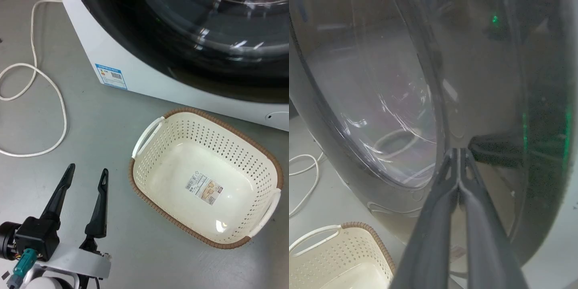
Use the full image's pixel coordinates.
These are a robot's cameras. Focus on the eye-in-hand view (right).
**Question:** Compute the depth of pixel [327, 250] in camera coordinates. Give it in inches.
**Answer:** 18.5

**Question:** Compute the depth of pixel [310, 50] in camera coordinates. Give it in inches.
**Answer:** 12.6

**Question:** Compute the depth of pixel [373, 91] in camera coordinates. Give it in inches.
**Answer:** 13.1

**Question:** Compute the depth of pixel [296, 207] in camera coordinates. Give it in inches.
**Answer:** 26.8

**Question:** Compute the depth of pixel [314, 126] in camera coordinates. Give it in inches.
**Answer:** 15.2

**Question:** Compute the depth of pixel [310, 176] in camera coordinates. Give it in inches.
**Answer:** 31.1

